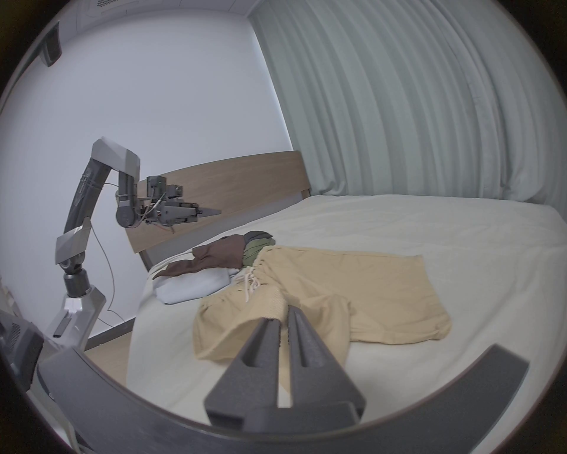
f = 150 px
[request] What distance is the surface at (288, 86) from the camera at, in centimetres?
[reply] Estimated at 110 cm.
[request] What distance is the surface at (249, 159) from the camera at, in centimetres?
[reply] Estimated at 111 cm.
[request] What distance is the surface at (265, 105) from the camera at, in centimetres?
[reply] Estimated at 120 cm.
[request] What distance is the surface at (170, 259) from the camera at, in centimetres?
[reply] Estimated at 72 cm.
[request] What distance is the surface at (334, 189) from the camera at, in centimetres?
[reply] Estimated at 130 cm.
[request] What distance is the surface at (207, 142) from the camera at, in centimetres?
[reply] Estimated at 96 cm.
